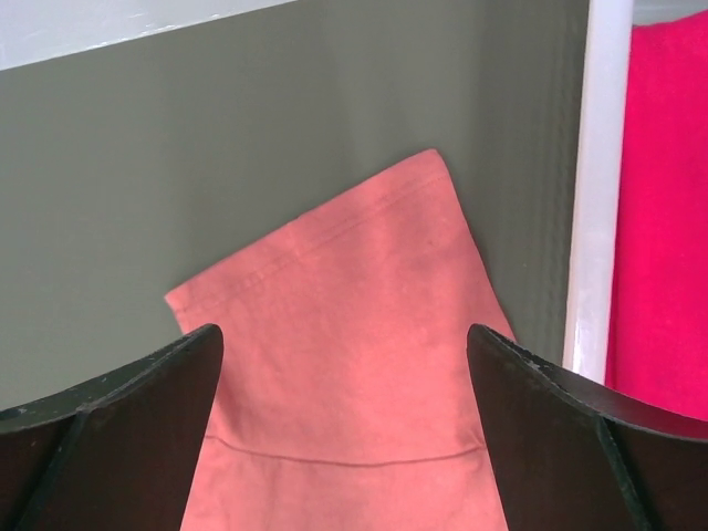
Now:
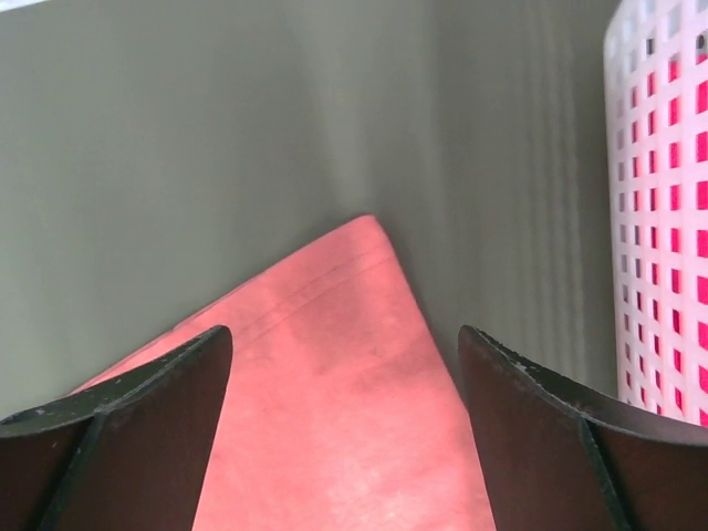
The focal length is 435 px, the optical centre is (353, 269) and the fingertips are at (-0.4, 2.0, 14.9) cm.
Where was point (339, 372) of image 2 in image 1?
[405, 255]
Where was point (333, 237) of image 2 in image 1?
[406, 162]
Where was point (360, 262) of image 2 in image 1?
[424, 179]
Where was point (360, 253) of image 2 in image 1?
[424, 173]
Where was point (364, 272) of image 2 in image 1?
[427, 186]
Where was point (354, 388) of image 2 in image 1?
[414, 266]
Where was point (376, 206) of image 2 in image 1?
[436, 142]
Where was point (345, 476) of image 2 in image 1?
[403, 330]
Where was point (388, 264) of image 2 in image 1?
[443, 181]
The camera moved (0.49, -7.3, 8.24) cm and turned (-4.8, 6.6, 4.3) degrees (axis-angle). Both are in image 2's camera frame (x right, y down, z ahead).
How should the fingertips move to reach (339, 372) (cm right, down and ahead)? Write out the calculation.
Same point in image 1: (405, 255)
Lens distortion: small
With the camera's turn undone = (405, 255) rotated by (4.8, -6.6, -4.3) degrees = (352, 217)
Parallax in y = 217 - 372 = -155 px
Pixels from centre = 217 - 269 = -52 px
Depth = (focal length * move down - pixels from centre * move ahead) / parallax = (435 * (-7.3) - (-52) * 8.24) / (-155) = (-3175.5 - (-428.48)) / (-155) = -2747.02 / (-155) = 17.7 cm
Right of the camera = (x - centre x) * depth / focal length = (339 - 353) * 17.7 / 435 = -0.6 cm
Down from the camera = (y - centre y) * depth / focal length = (372 - 269) * 17.7 / 435 = 4.2 cm
From the fingertips = (right, down, depth) - fingertips = (-0.6, 4.2, 17.7) - (-0.4, 2.0, 14.9) = (-0.2, 2.2, 2.8) cm
Between the fingers? no
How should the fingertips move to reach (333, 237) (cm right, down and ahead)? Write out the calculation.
Same point in image 1: (406, 162)
Lens distortion: small
With the camera's turn undone = (406, 162) rotated by (4.8, -6.6, -4.3) degrees = (347, 121)
Parallax in y = 121 - 237 = -116 px
Pixels from centre = 121 - 269 = -148 px
Depth = (focal length * move down - pixels from centre * move ahead) / parallax = (435 * (-7.3) - (-148) * 8.24) / (-116) = (-3175.5 - (-1219.52)) / (-116) = -1955.98 / (-116) = 16.9 cm
Right of the camera = (x - centre x) * depth / focal length = (333 - 353) * 16.9 / 435 = -0.8 cm
Down from the camera = (y - centre y) * depth / focal length = (237 - 269) * 16.9 / 435 = -1.2 cm
From the fingertips = (right, down, depth) - fingertips = (-0.8, -1.2, 16.9) - (-0.4, 2.0, 14.9) = (-0.4, -3.2, 2.0) cm
Between the fingers? no
